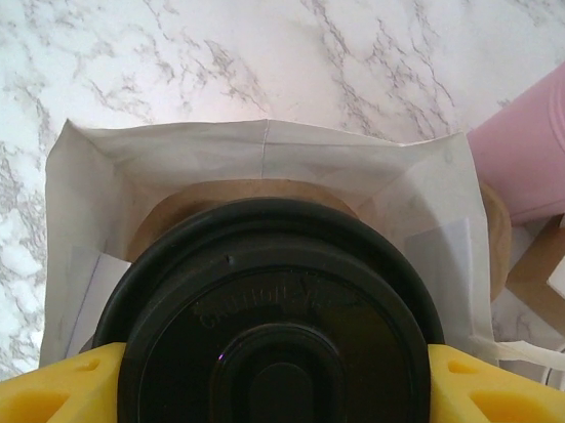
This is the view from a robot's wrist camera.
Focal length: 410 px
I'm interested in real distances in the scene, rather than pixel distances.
The spot at (460, 66) from the spot at (190, 371), distance? Answer in a sentence.
=> A straight line from the spot at (460, 66) to the spot at (190, 371) would be 44.6 cm long.
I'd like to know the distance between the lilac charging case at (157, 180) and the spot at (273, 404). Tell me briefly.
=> I can't see the lilac charging case here.
At which pixel can you see the coffee cup, and how far away, in cm?
=> (270, 345), 8.4 cm
